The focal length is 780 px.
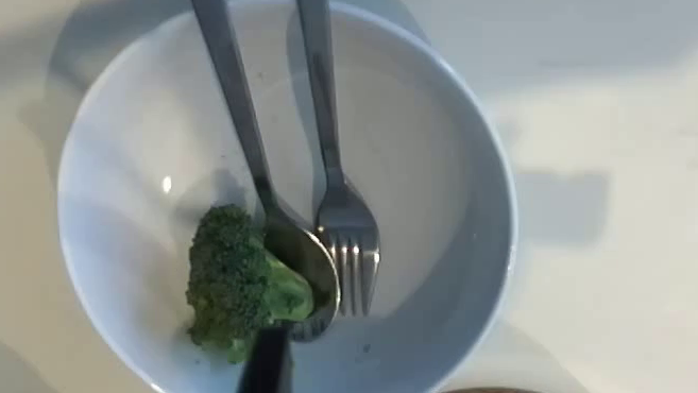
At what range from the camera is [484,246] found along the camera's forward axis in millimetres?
314

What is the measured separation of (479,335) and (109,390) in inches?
7.64

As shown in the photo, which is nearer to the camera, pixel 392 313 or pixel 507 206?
pixel 507 206

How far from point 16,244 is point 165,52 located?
0.138 meters

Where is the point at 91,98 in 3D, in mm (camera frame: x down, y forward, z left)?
(-36, 293, 95)

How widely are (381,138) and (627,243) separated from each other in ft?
0.399

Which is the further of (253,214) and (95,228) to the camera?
(253,214)

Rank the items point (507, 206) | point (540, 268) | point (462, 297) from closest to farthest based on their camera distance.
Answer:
point (507, 206), point (462, 297), point (540, 268)

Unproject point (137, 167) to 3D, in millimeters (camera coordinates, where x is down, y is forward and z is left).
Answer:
(-12, 325, 87)

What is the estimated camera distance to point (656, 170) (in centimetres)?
33.8

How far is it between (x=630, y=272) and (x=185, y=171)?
20.3 cm

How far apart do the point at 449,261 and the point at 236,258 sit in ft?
0.299

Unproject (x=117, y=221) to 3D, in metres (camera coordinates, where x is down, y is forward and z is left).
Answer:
(0.011, 0.325, 0.096)

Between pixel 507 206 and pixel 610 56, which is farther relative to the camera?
pixel 610 56

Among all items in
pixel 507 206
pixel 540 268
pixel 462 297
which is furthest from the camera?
pixel 540 268

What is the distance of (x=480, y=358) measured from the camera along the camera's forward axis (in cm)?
36.7

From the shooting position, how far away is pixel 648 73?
32.7cm

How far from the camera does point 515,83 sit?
33.2cm

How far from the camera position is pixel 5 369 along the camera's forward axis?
385mm

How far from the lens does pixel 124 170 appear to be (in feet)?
1.055

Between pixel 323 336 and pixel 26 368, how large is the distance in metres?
0.155

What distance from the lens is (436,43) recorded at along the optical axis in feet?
1.083

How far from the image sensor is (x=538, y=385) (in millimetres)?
370
